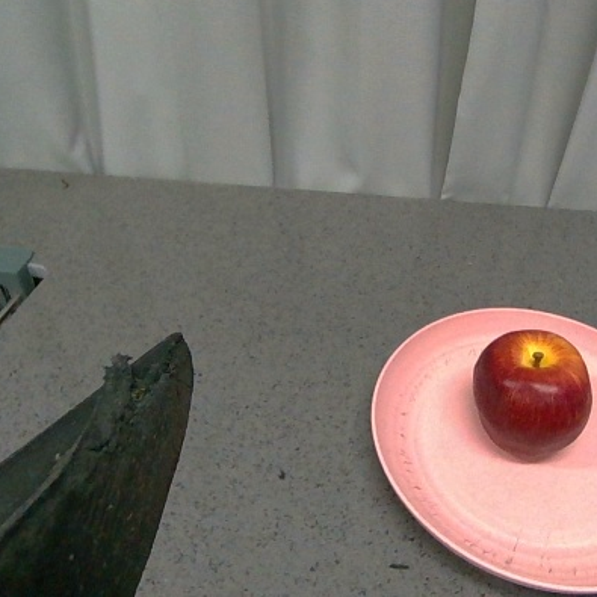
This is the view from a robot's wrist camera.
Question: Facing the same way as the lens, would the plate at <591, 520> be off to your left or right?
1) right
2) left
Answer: 1) right

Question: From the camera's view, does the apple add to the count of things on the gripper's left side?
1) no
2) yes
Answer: 1) no

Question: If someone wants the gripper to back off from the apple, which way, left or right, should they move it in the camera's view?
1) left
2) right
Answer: 1) left

